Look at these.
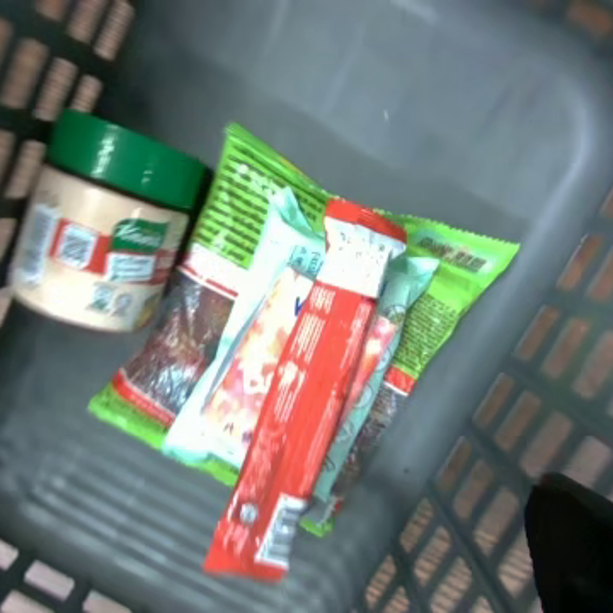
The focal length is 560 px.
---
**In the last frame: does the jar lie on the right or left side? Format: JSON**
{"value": "left"}

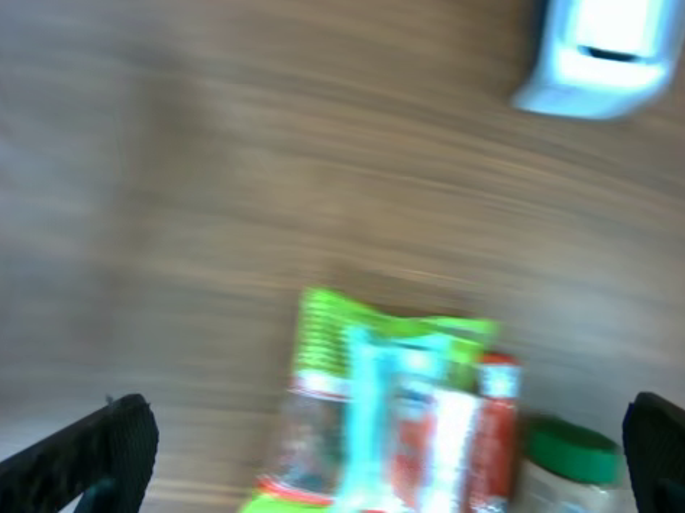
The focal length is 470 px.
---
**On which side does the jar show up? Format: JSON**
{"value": "right"}

